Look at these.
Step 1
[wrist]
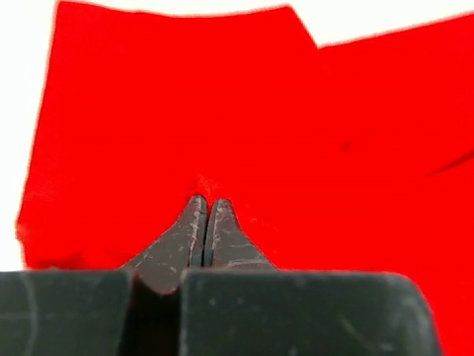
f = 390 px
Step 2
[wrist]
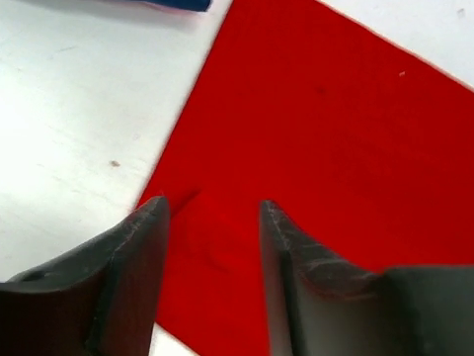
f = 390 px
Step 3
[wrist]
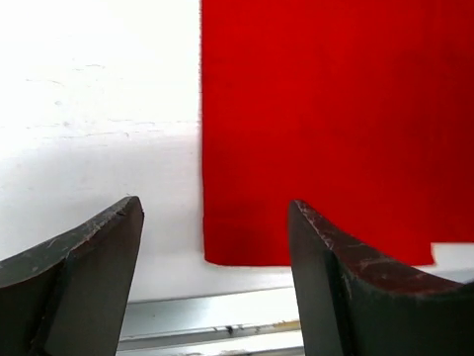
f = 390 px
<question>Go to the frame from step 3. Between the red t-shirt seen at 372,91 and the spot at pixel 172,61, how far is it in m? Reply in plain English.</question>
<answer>They're about 0.104 m apart.</answer>
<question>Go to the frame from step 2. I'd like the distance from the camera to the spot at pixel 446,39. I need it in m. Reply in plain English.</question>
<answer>Its depth is about 0.420 m.</answer>
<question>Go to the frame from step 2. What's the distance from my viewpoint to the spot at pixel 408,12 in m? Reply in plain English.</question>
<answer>Depth: 0.413 m.</answer>
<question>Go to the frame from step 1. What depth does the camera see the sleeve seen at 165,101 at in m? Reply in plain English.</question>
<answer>I'd estimate 0.202 m.</answer>
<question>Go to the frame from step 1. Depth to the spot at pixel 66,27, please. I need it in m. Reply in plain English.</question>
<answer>Around 0.215 m.</answer>
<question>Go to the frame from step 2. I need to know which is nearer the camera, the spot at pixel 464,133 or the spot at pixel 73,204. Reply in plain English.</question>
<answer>The spot at pixel 73,204 sits closer.</answer>
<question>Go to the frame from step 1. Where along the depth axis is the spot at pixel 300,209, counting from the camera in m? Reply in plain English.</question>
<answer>The camera is 0.191 m from the spot at pixel 300,209.</answer>
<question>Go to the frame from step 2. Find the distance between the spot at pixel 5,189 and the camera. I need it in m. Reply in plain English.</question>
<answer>0.298 m from the camera.</answer>
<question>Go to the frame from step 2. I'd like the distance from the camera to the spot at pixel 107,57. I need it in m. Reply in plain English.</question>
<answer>It's 0.330 m away.</answer>
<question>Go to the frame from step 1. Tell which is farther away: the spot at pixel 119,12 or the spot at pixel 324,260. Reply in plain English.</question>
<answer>I think the spot at pixel 119,12.</answer>
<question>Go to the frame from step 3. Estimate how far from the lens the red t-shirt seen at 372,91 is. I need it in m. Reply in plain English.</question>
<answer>Roughly 0.202 m.</answer>
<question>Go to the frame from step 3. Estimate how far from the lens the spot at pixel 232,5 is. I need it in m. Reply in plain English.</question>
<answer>I'd estimate 0.184 m.</answer>
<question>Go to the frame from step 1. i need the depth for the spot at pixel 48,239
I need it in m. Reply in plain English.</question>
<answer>Around 0.183 m.</answer>
